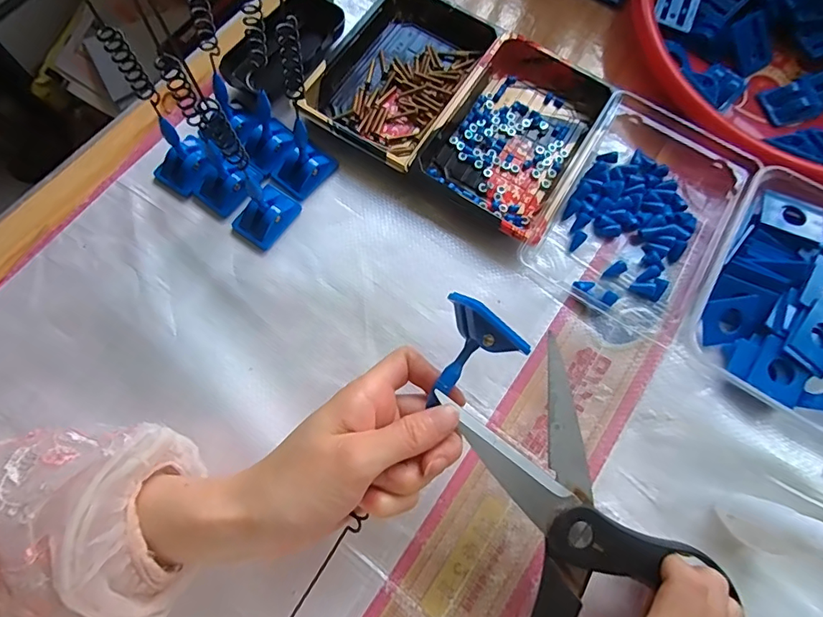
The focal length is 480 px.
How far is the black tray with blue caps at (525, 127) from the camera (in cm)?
38.0
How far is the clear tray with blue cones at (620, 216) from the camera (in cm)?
35.9
